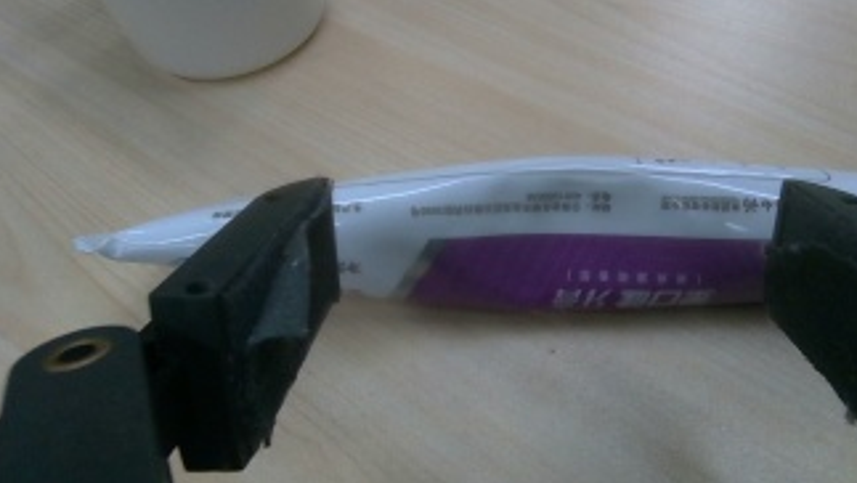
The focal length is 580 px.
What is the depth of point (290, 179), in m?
0.176
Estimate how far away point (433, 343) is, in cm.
14.2
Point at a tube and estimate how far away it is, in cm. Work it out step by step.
Location: (574, 237)
Edge pixels: (659, 160), (659, 303)
Size in pixels = 303 - 160 = 143 px
Actual size ≈ 3.4 cm
Distance from the camera = focal length × actual size / size in pixels = 580 × 3.4 / 143 = 13.8 cm
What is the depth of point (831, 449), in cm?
12.4
